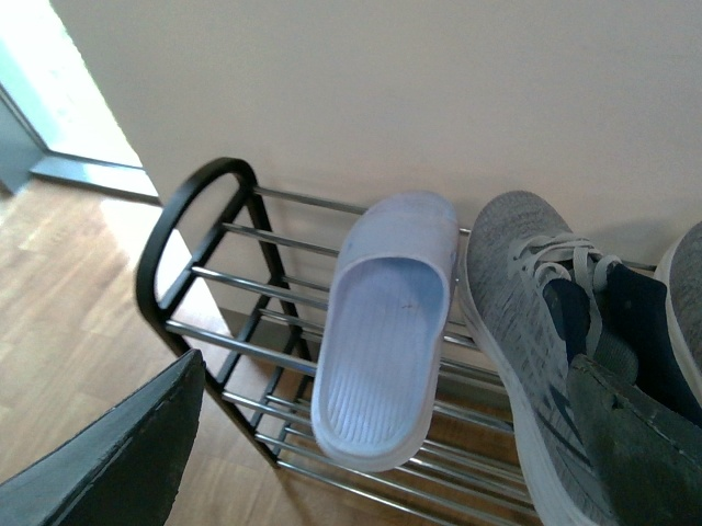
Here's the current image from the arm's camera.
Between point (262, 37) and point (393, 422), the lens is nearest to point (393, 422).
The distance between the lens and point (114, 192) is 127cm.
The distance from the camera to point (54, 205) is 127cm.
Looking at point (214, 57) and point (1, 240), the one further back is point (1, 240).
The depth of point (259, 88) is 39cm.
